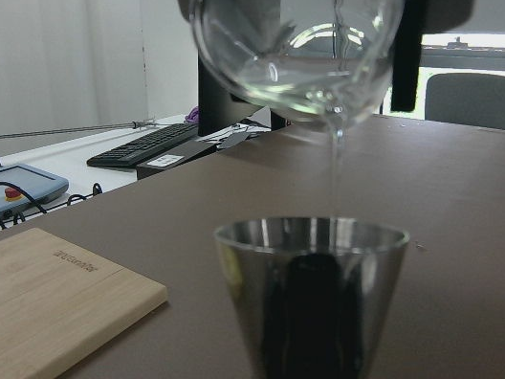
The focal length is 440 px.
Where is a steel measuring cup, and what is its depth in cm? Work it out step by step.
Pixel: (310, 302)
Opposite edges: (230, 298), (392, 298)
Apparent span = 392 - 230 = 162 px
Actual span ≈ 3.6 cm
Depth = focal length * actual span / apparent span = 440 * 3.6 / 162 = 9.8 cm
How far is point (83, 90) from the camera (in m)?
2.568
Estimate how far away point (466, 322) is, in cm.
42.4
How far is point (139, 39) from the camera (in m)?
2.328
